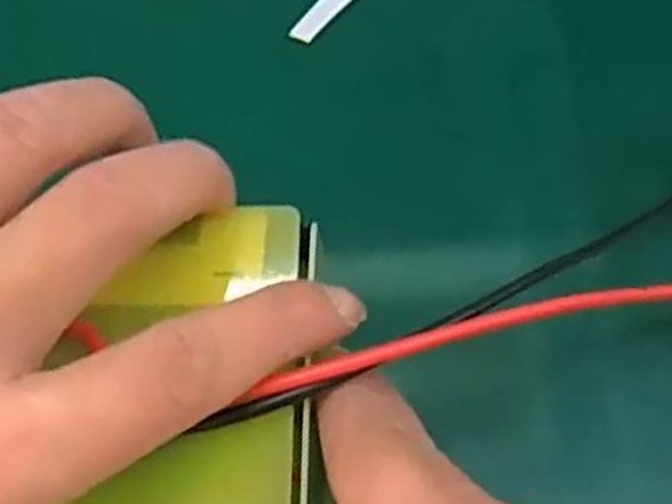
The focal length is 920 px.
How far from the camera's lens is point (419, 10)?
13.27 inches

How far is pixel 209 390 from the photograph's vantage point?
6.98 inches

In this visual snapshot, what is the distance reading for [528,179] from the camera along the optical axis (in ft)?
0.984

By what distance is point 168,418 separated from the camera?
0.174 meters

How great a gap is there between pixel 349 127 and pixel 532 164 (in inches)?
2.51

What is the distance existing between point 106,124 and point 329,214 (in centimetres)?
11.1

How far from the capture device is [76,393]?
16.7 centimetres

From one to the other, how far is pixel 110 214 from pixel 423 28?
184mm

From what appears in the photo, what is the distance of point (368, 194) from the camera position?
306mm

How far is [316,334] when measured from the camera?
0.193 metres

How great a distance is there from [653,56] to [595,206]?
69 mm

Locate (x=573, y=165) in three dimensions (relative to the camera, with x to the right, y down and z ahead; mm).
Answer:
(79, -29, 300)

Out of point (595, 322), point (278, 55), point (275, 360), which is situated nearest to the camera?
point (275, 360)

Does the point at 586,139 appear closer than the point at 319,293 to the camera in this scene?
No

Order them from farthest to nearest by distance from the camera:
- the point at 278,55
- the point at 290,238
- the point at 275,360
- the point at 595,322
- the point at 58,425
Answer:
the point at 278,55, the point at 595,322, the point at 290,238, the point at 275,360, the point at 58,425

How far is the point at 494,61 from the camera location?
12.73 inches

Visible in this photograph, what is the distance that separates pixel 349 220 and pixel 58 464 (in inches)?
6.13

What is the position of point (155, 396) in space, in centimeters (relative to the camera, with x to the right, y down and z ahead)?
(-3.2, 2.6, 17.1)

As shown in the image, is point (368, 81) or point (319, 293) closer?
point (319, 293)

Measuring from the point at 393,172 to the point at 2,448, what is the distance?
0.179 m

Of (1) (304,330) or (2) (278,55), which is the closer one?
(1) (304,330)

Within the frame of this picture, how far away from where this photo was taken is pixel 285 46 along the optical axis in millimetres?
335

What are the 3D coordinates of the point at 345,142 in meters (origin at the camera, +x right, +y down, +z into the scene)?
(0.004, -0.037, 0.315)
